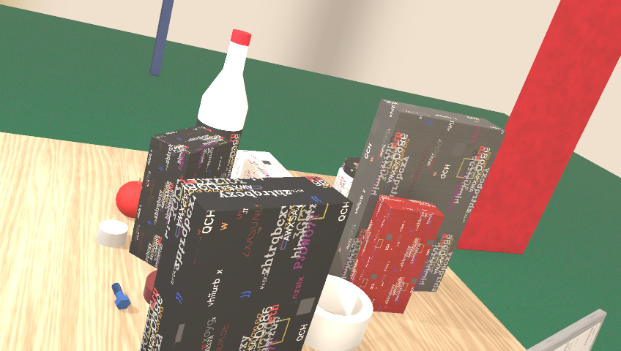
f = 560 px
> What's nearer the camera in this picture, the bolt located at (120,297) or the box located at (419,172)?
The bolt.
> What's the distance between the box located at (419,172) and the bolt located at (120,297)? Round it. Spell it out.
Forty-three centimetres.
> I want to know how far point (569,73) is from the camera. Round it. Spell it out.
Two hundred forty centimetres.
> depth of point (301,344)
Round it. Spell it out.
Sixty-six centimetres.
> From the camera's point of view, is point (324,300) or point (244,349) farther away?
Point (324,300).
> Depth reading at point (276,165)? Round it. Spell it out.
One hundred four centimetres.
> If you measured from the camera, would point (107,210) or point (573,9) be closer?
Point (107,210).
